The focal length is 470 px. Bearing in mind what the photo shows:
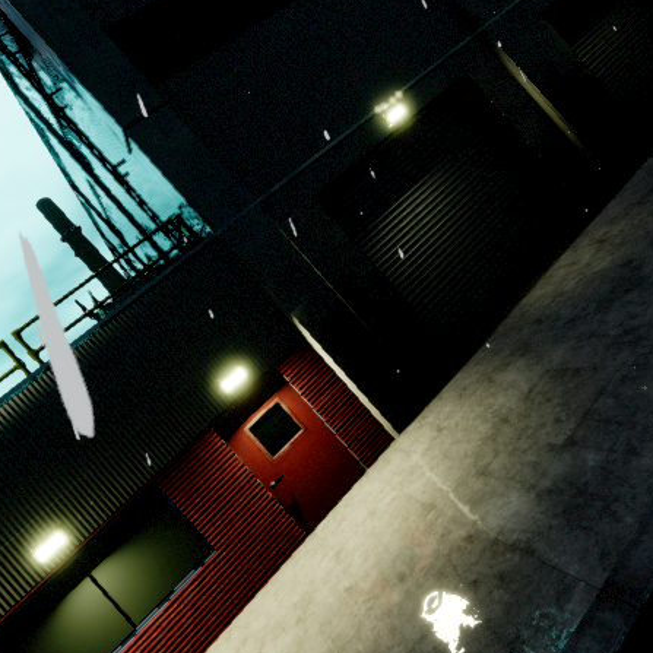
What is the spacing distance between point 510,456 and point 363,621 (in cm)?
246

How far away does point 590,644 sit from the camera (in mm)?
3403

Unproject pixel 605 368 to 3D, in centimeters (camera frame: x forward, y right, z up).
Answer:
(578, 330, -47)

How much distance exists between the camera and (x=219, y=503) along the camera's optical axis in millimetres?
7905

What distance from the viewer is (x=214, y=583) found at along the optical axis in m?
7.74

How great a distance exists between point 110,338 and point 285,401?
3195mm

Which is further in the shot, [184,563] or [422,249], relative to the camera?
[422,249]

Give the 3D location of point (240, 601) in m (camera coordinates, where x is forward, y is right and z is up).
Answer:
(7.82, -1.41, -4.34)

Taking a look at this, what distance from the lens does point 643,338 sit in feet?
18.8

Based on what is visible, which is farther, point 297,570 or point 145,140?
point 145,140

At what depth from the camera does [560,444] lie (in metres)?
5.29

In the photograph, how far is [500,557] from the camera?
464cm

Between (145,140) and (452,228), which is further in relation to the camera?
(452,228)

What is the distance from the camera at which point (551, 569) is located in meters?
4.13

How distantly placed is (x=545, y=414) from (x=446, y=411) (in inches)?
89.5

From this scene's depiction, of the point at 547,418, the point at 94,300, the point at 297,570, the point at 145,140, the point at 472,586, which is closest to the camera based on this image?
the point at 472,586

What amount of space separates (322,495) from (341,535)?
4.11 ft

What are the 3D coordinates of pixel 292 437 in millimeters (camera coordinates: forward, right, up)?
(8493, -628, -1934)

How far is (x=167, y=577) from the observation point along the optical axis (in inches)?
302

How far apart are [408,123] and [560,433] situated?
7642 millimetres

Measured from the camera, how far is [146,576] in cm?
760

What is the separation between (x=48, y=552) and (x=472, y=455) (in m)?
6.26

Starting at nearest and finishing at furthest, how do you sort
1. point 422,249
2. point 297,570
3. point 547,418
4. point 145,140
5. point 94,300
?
point 547,418 → point 297,570 → point 145,140 → point 422,249 → point 94,300
